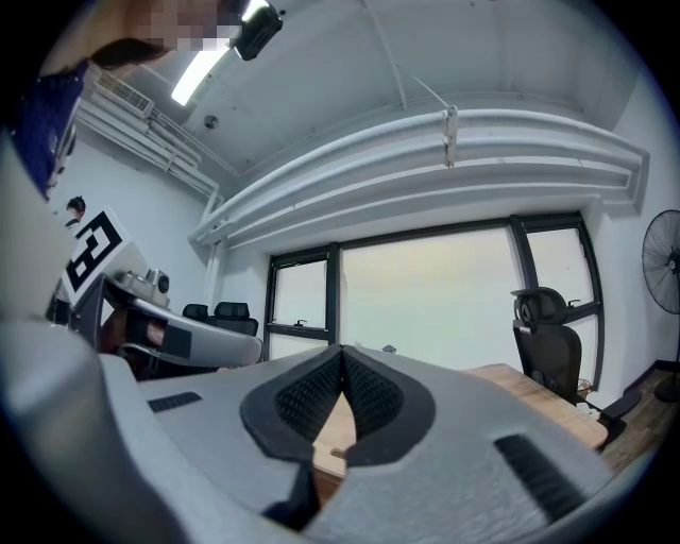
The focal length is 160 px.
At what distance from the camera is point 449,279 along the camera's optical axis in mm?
1134

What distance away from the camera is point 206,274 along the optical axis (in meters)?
1.809

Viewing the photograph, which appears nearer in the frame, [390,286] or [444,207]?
[444,207]

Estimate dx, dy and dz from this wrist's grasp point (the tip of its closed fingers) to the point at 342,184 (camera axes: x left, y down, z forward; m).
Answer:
(-0.001, -0.642, 0.957)

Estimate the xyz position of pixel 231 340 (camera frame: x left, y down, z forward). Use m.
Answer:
(0.068, 0.045, 0.080)

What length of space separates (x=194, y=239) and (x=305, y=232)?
183.5 centimetres

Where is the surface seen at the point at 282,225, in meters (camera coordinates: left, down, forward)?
(0.659, -0.444, 1.626)

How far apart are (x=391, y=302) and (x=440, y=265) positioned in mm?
512

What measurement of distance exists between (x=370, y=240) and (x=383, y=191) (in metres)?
0.455

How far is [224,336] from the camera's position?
0.078 m

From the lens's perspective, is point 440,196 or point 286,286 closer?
point 440,196

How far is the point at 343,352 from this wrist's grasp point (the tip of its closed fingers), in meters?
0.010

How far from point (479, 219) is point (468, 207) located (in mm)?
273

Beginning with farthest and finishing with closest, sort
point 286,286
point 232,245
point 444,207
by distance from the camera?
point 232,245 → point 286,286 → point 444,207

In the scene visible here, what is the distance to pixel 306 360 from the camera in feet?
0.263

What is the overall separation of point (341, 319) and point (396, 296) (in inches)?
21.40

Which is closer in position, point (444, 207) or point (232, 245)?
point (444, 207)

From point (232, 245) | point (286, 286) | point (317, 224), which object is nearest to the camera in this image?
point (317, 224)

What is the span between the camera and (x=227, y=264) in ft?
6.694

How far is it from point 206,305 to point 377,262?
198.3cm

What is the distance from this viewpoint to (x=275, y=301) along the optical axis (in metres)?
1.846

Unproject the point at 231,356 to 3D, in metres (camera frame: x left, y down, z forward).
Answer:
(0.068, 0.055, 0.078)

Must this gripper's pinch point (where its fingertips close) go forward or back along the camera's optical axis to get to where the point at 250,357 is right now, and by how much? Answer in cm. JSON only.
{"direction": "back", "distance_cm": 1.8}

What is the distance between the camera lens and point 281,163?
1852 millimetres

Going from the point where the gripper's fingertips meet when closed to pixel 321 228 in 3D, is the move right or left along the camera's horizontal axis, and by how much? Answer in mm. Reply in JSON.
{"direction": "left", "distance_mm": 188}

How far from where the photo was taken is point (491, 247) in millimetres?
1027

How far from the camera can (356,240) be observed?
1.528m
